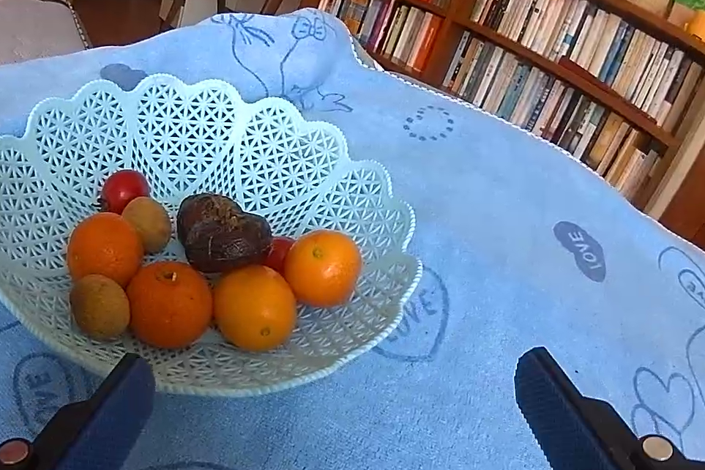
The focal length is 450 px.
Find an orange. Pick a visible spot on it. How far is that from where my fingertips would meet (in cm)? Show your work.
Where the fingertips would meet: pixel (338, 350), depth ≈ 12.9 cm
Orange: pixel (255, 310), depth ≈ 18.7 cm
Ahead = object depth − fingertip depth = 18.7 − 12.9 = 5.8 cm
Right of the fingertips ≈ -3.4 cm
Down from the fingertips ≈ -0.1 cm
Straight-line distance = √(ahead² + right² + down²) = √(5.8² + (-3.4)² + (-0.1)²) = 6.7 cm
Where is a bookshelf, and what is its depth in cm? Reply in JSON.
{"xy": [650, 140], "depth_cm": 97.1}
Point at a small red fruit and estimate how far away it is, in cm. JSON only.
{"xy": [121, 187], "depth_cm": 22.3}
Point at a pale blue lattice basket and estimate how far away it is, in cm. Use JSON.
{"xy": [198, 137], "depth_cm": 28.2}
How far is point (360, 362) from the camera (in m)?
0.217
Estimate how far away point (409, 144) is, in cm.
43.7
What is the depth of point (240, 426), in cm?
17.0
